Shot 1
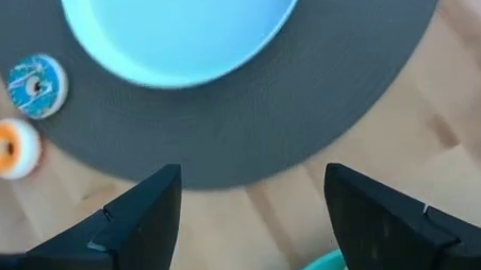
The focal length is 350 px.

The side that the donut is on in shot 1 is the left.
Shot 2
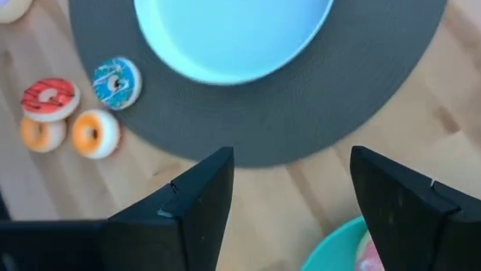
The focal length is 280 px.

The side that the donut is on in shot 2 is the left.
